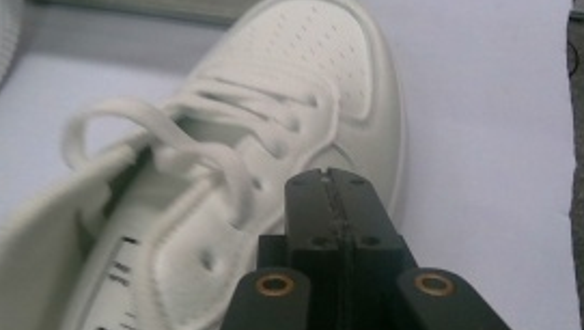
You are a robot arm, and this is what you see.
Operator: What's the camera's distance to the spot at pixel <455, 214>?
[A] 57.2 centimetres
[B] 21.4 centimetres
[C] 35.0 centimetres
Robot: B
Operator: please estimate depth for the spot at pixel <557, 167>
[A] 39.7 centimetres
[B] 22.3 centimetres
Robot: B
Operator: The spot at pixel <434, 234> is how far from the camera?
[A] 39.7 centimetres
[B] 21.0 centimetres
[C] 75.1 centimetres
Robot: B
